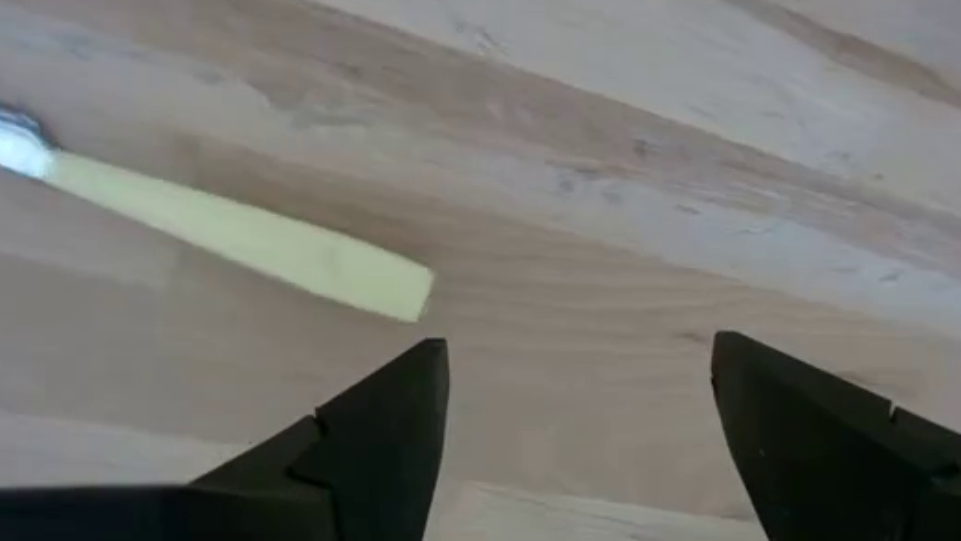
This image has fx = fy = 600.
The forward distance from the fingertips along the gripper's pointing direction to the cream-handled knife is 6.6 centimeters.
The lateral move that lines the hand up with the cream-handled knife is 7.2 centimeters left.
